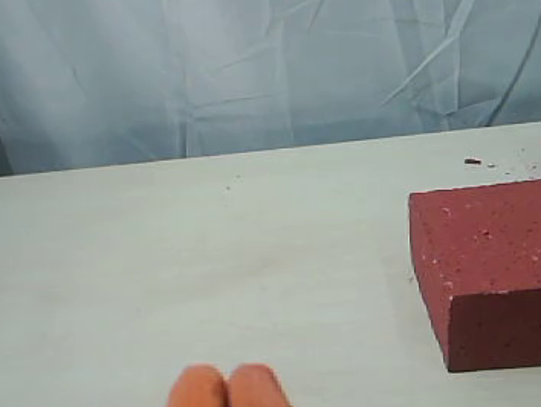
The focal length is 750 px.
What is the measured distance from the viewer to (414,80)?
2.376 feet

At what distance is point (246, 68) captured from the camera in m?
0.721

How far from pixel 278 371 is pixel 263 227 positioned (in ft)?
0.553

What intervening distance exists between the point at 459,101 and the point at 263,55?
0.624ft

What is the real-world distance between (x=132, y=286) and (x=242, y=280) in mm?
77

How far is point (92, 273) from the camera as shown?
0.537 meters

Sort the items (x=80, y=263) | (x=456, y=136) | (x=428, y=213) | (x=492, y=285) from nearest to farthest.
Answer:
(x=492, y=285) → (x=428, y=213) → (x=80, y=263) → (x=456, y=136)

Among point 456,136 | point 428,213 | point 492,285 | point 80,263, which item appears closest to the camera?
point 492,285

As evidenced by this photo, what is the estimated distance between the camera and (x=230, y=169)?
675 mm

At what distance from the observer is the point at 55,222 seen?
61.5cm

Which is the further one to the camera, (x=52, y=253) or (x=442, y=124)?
(x=442, y=124)

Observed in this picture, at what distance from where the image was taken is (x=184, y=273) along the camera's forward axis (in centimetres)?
52.5

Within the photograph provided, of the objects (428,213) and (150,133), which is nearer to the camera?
(428,213)

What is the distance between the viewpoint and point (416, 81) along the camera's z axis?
724mm

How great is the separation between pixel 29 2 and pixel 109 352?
403 mm

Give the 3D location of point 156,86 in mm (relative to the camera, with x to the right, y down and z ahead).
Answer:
(-112, -115, 738)

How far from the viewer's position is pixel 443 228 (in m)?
0.447

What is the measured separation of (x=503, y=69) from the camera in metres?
0.721

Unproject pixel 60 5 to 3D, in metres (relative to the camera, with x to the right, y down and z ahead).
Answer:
(-0.199, -0.187, 0.707)

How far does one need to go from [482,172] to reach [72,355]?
35.3cm

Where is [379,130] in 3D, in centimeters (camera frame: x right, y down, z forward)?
(10.6, -7.0, 74.4)

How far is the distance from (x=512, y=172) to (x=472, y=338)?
0.247 m
